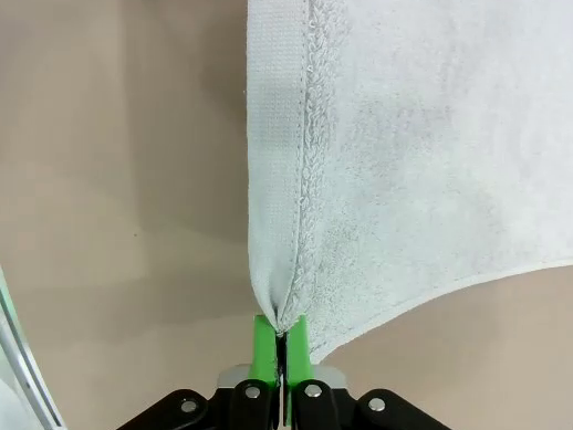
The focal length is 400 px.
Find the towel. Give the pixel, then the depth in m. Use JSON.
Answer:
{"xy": [465, 133], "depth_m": 0.180}

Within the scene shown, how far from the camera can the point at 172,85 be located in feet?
0.545

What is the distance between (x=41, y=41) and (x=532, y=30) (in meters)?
0.238

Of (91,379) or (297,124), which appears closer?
(297,124)

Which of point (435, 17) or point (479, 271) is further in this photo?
point (479, 271)

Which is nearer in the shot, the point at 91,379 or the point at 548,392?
the point at 91,379

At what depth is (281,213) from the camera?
5.41 inches

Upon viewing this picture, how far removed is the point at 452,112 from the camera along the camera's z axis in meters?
0.175

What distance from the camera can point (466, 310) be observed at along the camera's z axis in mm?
248

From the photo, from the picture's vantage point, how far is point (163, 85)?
0.166 m

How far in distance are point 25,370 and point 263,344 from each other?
0.393m

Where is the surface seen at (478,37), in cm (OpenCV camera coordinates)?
(9.1, -8.5, 16.2)

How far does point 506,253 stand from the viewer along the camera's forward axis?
21.7 centimetres

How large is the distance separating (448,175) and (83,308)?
0.679 ft

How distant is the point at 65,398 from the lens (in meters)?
0.223

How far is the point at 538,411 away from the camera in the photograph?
33.8 cm

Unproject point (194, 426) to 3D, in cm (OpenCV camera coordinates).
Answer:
(-2.3, 5.4, 9.0)

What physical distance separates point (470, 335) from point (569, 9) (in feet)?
0.737
